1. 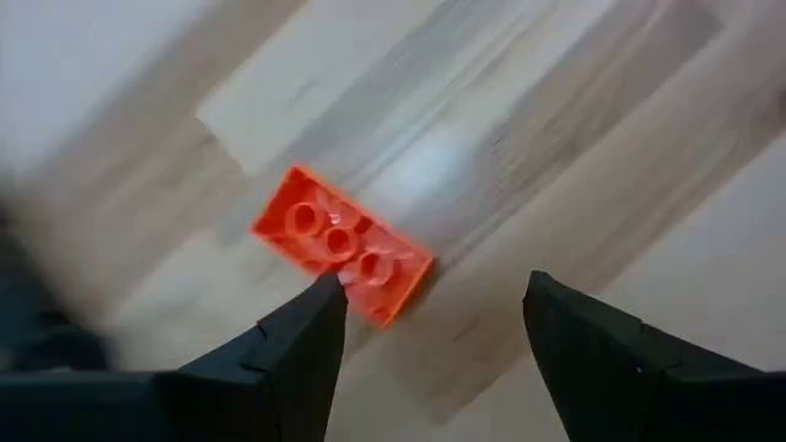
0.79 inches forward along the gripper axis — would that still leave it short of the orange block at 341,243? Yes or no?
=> Yes.
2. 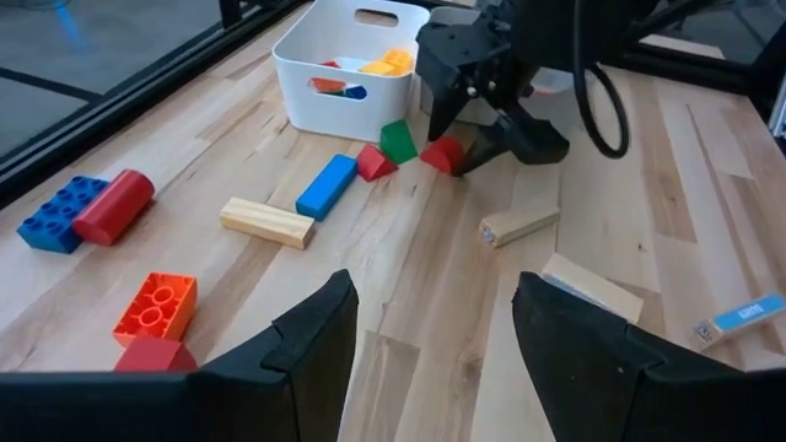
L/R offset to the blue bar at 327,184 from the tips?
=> 3 inches to the left.
